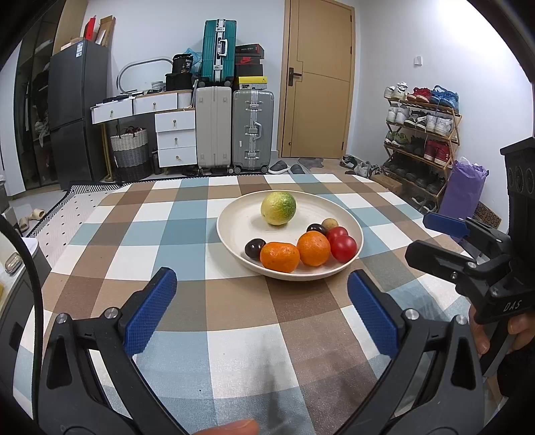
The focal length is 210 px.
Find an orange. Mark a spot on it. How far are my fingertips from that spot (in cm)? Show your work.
Where the fingertips would meet: at (261, 263), depth ~ 13.1 cm
Orange: at (281, 257), depth ~ 19.8 cm
Forward = object depth - fingertip depth = 19.8 - 13.1 = 6.7 cm
Right of the fingertips ~ 2.0 cm
Down from the fingertips ~ 1.2 cm
Total distance = sqrt(forward**2 + right**2 + down**2) = sqrt(6.7**2 + 2.0**2 + 1.2**2) = 7.1 cm
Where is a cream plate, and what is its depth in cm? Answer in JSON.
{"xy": [240, 224], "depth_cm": 29.9}
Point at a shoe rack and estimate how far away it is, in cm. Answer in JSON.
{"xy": [422, 106], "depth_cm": 107.7}
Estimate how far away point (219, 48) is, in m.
1.270
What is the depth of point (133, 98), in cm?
125.2
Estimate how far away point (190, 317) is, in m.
0.167
